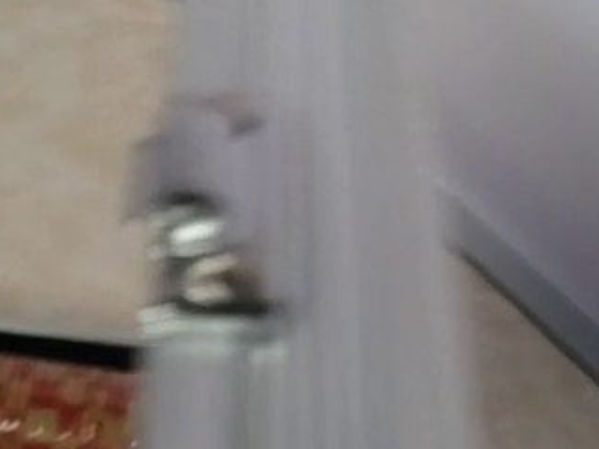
**For my depth test, please say which of the spot at pixel <401, 244> and the spot at pixel <493, 116> is the farther object.**
The spot at pixel <493, 116>.

**The spot at pixel <513, 27> nearer to the lens than the spot at pixel <281, 150>?**
Nope.

**Which one is farther, camera-wise: the spot at pixel <234, 38> or the spot at pixel <467, 343>?**
The spot at pixel <467, 343>.

**What is the depth value of the spot at pixel <115, 371>?**
About 30.8cm.

